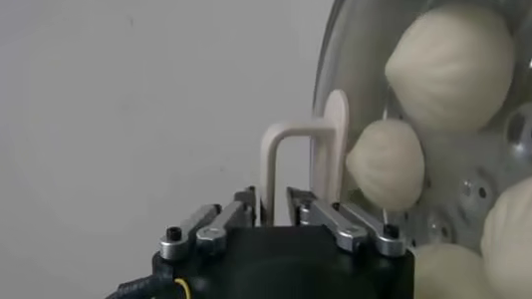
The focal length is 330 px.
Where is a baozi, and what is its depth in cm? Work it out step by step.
Position in the image: (449, 64)
Opposite edges: (449, 5), (449, 130)
Size in the image = 130 - 5 = 125 px
Actual size ≈ 7.5 cm
Distance = focal length × actual size / size in the image = 330 × 7.5 / 125 = 19.8 cm
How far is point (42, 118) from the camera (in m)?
0.512
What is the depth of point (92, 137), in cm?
51.8
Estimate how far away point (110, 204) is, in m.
0.533
